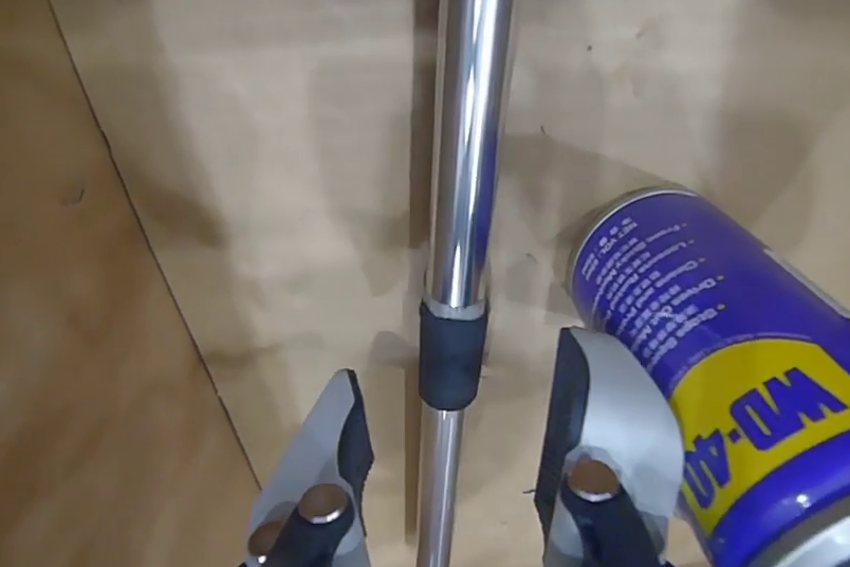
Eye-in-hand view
Depth of the spray can from the viewer? Reply in plain English.
Answer:
Depth: 0.083 m.
width of the black sleeve? Reply in plain English.
Answer:
Around 0.018 m across.
depth of the metal tube
Reply in plain English.
Answer:
Roughly 0.105 m from the viewpoint.
Calculate the distance from the metal tube at (479, 107) to the spray can at (763, 405). Reply in plain English.
Answer:
Roughly 0.080 m in a straight line.
